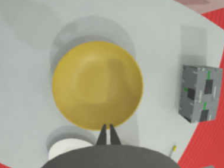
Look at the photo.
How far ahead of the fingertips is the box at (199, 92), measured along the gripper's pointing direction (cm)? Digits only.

14.8

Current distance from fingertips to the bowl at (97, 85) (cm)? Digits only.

19.8

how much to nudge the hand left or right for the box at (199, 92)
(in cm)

right by 19.8

